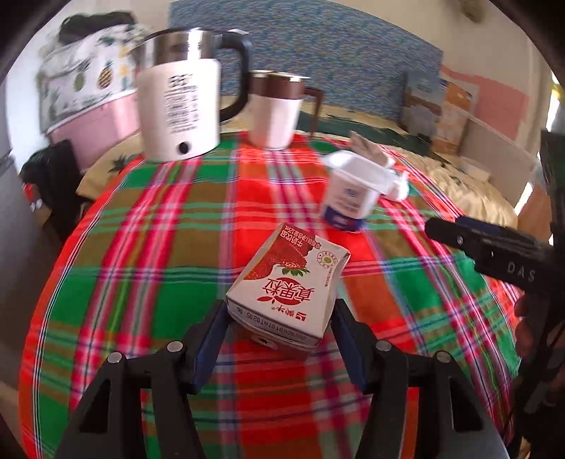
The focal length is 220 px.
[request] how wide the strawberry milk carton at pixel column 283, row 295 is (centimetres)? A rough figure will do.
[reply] 5 centimetres
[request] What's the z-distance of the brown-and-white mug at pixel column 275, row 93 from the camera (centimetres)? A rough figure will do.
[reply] 26 centimetres
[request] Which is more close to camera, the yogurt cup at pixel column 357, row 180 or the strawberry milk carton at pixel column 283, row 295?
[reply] the strawberry milk carton
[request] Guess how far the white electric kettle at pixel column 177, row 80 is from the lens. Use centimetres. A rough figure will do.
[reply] 21 centimetres
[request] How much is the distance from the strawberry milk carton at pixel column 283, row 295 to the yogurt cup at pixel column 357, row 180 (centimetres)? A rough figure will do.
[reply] 11 centimetres
